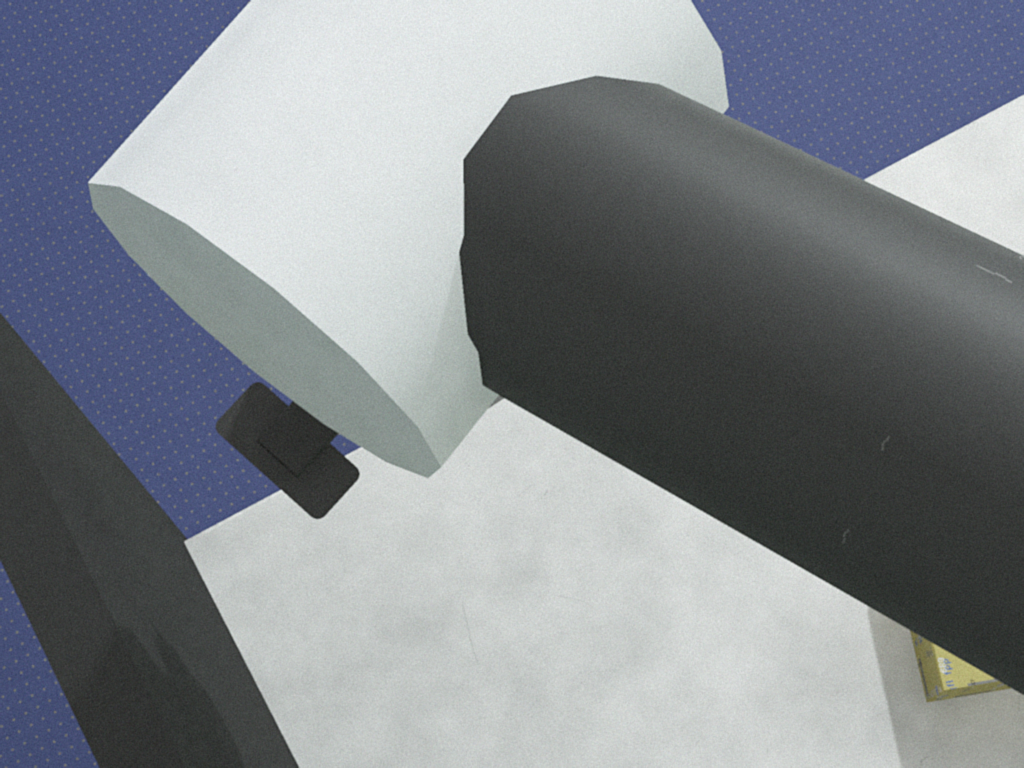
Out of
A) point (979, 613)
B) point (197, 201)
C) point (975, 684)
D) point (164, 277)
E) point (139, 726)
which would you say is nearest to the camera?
point (979, 613)

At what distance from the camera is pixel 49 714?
151.2cm

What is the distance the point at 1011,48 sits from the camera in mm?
1685

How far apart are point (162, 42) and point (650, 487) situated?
93.8 centimetres

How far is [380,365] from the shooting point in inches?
14.45

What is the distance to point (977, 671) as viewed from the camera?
86.3 centimetres

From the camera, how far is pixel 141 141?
387 millimetres

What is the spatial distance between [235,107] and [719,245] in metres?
0.104

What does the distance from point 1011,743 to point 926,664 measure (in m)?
0.059

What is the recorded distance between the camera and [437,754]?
893 mm

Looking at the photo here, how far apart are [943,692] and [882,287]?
0.563 meters

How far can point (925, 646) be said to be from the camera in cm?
88.0

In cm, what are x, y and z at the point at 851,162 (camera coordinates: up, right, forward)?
(20.0, 30.7, 165.3)

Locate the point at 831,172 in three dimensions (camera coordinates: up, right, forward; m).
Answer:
(0.043, 0.065, 0.371)

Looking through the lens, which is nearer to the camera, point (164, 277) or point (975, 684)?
point (164, 277)

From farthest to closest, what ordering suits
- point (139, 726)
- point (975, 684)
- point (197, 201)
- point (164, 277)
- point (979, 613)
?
point (975, 684) > point (139, 726) > point (164, 277) > point (197, 201) > point (979, 613)

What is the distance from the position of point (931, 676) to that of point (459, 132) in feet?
1.909

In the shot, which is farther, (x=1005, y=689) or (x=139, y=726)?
(x=1005, y=689)

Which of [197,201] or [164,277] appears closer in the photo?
[197,201]

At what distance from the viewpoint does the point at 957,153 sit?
985 mm

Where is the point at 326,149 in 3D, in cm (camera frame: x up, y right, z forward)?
(4.7, -3.7, 36.6)

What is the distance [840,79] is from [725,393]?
138.5 cm

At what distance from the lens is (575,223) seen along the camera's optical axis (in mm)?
361
